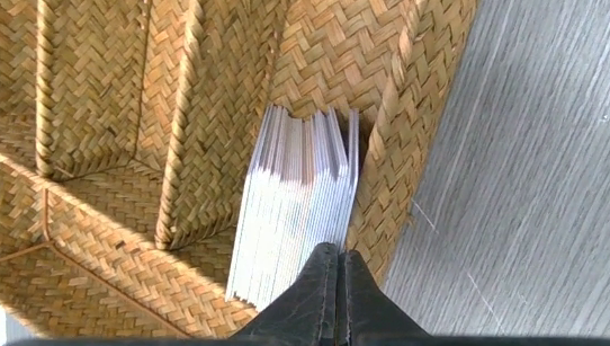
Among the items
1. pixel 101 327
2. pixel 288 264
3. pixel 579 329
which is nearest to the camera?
pixel 288 264

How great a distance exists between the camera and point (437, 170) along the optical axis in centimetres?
20.9

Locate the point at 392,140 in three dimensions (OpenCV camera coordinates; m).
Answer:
(0.029, -0.011, 0.161)

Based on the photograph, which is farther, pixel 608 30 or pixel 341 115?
pixel 341 115

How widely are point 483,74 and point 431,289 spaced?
0.324ft

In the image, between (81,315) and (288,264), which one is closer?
(288,264)

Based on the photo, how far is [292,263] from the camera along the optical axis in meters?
0.163

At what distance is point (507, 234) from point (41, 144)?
0.221m

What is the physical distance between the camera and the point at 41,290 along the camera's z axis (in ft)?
1.078

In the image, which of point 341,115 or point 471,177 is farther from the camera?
point 341,115

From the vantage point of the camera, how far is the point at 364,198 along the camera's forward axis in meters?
0.162

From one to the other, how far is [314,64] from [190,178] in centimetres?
7.5

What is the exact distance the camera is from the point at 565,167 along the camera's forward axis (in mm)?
181

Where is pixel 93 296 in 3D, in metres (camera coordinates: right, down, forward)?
(-0.140, 0.083, 0.332)

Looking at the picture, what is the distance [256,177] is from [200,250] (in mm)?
79

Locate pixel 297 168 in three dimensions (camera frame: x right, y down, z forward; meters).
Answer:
(-0.002, -0.001, 0.170)

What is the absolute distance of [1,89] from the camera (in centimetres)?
31.1

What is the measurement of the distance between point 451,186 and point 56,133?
0.192 meters

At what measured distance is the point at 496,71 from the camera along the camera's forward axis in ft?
0.618

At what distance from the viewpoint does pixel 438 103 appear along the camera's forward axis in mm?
177

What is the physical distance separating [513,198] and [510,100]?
1.57 inches

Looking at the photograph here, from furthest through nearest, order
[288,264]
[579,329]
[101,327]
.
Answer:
[101,327], [579,329], [288,264]

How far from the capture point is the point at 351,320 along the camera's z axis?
0.088 meters
